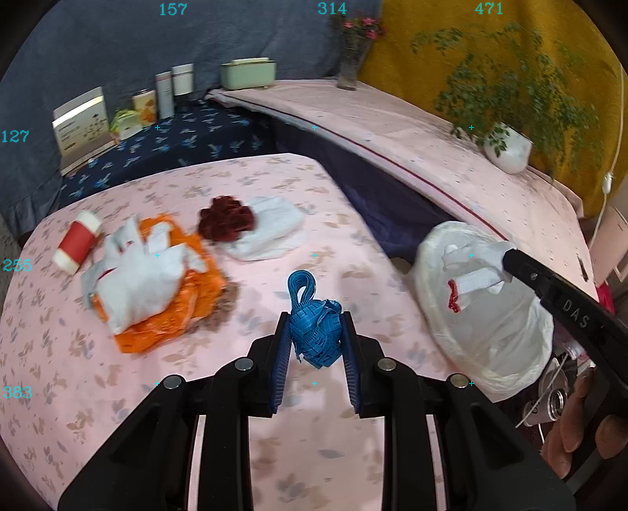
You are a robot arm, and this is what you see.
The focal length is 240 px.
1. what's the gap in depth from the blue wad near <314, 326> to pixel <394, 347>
Roughly 0.105 m farther from the camera.
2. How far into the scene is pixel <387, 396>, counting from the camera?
I'd say 0.063 m.
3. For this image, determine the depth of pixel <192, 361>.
About 0.180 m.
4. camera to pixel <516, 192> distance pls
Looks like 0.457 m.
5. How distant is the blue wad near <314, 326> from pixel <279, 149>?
About 0.837 m, straight-line.
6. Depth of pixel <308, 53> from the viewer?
It's roughly 0.852 m from the lens.
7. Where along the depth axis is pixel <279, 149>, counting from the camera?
0.819 m from the camera.
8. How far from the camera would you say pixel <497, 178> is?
Roughly 0.477 m.
